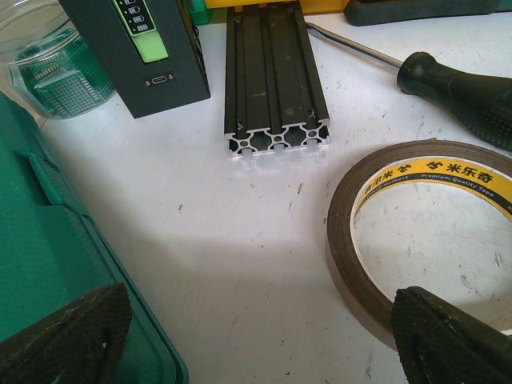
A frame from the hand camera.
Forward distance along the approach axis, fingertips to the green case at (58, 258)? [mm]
23 millimeters
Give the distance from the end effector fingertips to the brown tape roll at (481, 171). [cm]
12.0 centimeters
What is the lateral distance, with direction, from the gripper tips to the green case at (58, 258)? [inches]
Left 3.1 inches
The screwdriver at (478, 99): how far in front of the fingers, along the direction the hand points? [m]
0.095 meters
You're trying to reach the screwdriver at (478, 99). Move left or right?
Right
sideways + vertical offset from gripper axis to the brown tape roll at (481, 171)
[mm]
Right 100 millimeters, up 20 millimeters
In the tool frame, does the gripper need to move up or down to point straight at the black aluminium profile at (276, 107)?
Up
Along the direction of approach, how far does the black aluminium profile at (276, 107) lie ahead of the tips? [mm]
119 millimeters
